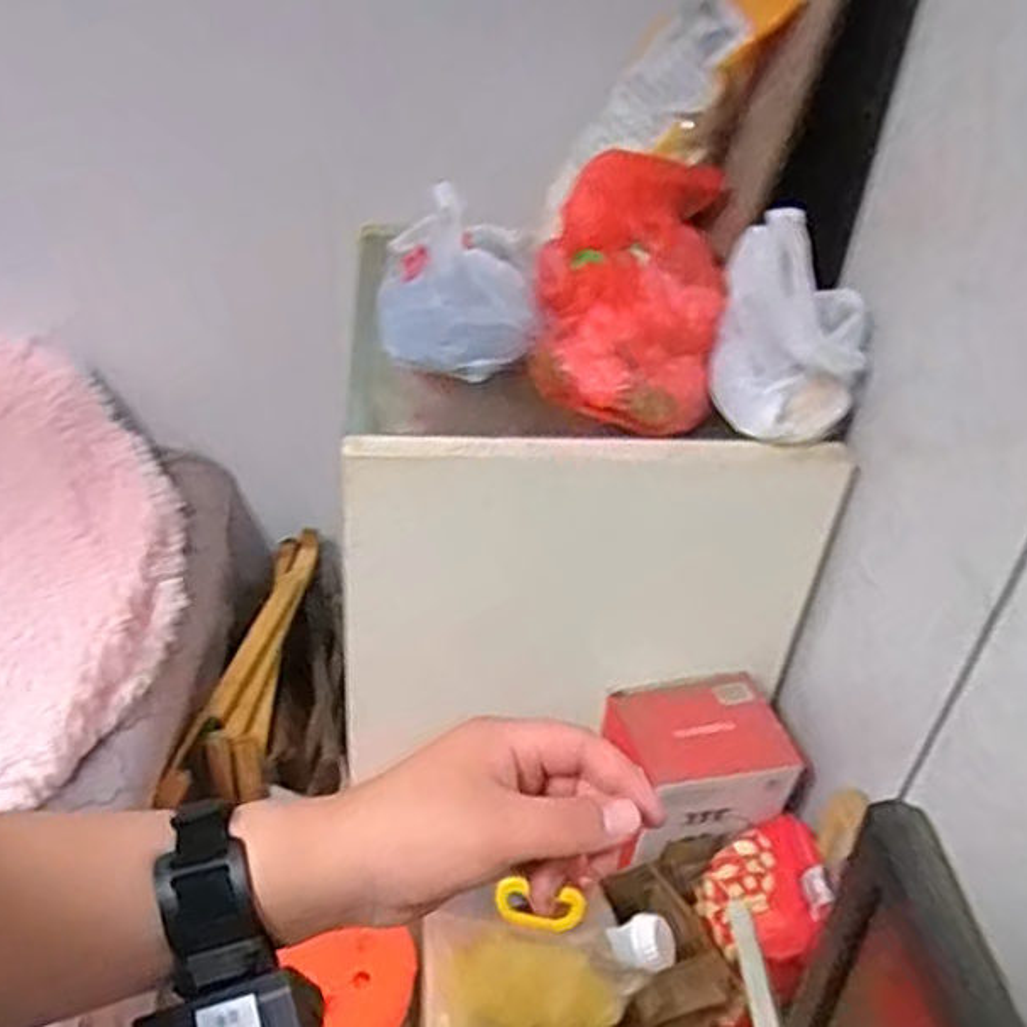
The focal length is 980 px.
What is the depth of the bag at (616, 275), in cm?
107.4
